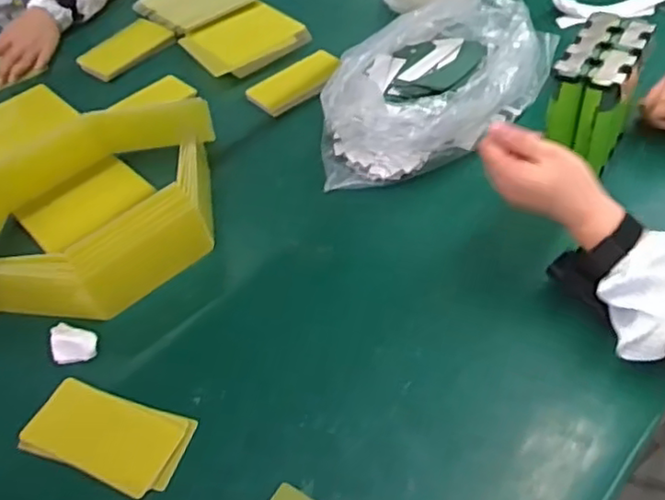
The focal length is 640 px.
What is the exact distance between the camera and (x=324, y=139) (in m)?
0.799

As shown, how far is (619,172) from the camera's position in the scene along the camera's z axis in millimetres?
737

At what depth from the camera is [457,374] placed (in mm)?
572

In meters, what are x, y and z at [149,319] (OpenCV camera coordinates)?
(-0.186, 0.071, 0.651)

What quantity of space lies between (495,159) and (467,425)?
23.6cm

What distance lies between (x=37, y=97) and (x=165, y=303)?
1.502ft

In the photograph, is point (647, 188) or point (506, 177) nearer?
point (506, 177)

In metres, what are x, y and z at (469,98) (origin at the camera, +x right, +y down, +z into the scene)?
(0.157, -0.173, 0.723)

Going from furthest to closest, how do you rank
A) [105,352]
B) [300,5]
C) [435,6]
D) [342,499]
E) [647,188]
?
[300,5]
[435,6]
[647,188]
[105,352]
[342,499]

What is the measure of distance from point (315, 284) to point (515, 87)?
350 mm

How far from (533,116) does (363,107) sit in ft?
0.758

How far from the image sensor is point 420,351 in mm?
596

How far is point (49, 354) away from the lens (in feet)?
2.046

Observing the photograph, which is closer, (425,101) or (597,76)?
(597,76)

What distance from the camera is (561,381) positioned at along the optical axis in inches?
21.57

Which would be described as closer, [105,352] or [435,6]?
[105,352]

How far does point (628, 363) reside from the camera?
0.542 m

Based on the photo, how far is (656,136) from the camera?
76.2 centimetres

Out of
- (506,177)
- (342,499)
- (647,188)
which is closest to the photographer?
(342,499)

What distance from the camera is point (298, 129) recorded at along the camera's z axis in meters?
0.852

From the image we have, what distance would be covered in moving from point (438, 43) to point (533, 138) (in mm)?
399

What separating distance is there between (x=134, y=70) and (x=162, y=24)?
0.096 m

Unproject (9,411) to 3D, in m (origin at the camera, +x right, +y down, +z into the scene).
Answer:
(-0.297, 0.149, 0.595)
